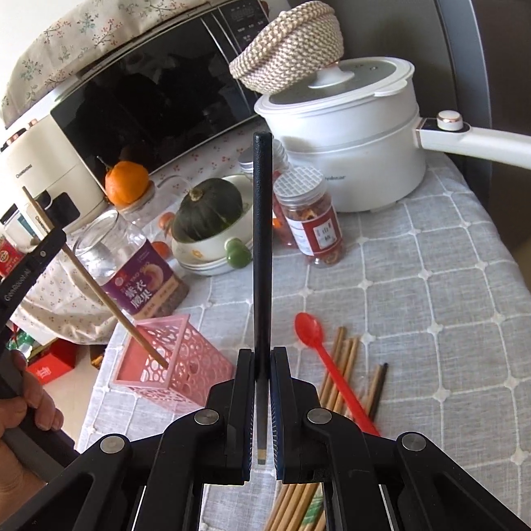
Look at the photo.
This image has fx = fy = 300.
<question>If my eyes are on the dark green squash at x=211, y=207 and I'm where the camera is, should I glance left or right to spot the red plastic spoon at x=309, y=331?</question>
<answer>right</answer>
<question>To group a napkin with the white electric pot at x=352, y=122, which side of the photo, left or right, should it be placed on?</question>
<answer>right</answer>
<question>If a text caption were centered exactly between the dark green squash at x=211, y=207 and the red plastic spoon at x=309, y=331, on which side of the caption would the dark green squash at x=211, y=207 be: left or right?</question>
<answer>left</answer>
